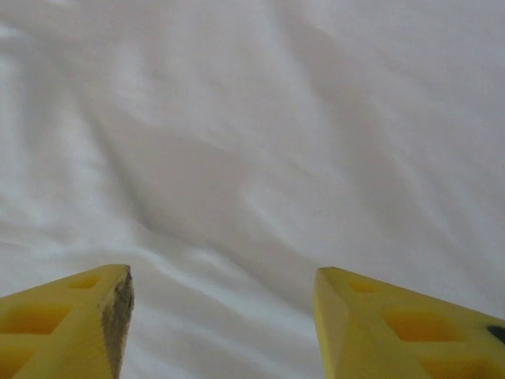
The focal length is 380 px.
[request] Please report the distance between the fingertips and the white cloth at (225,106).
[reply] ~14.5 cm.
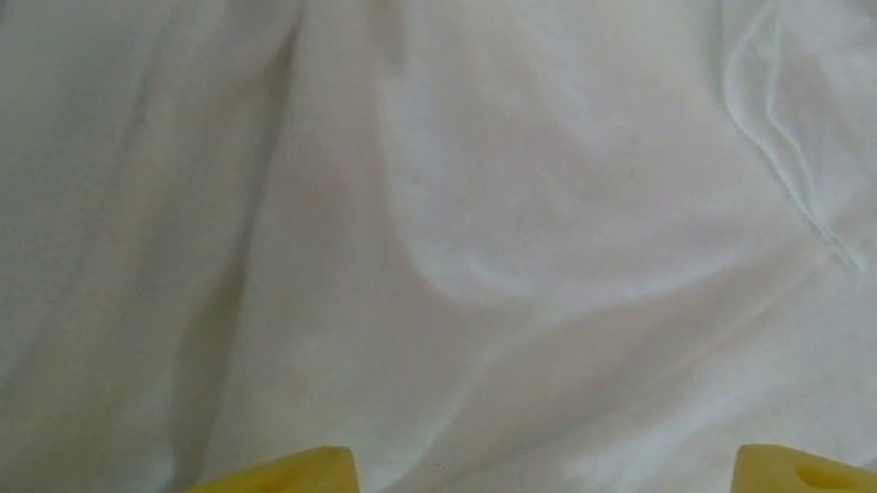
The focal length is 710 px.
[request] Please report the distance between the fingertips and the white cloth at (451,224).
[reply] ~5.5 cm.
